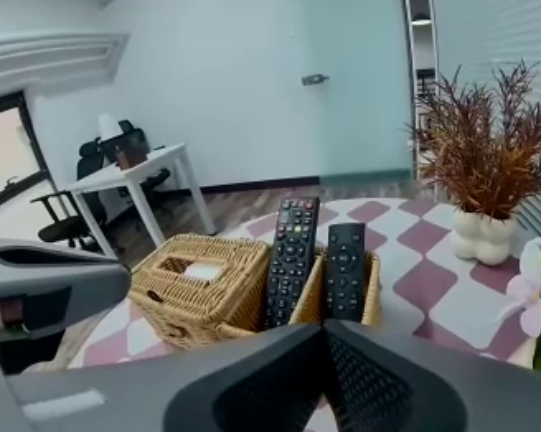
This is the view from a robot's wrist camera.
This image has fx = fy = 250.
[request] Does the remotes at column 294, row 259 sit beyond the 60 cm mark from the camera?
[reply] No
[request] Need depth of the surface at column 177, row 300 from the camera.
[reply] 25.9 cm
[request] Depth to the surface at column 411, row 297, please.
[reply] 28.1 cm
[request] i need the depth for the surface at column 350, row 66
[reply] 176.8 cm
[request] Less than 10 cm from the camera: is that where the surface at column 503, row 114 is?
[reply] No
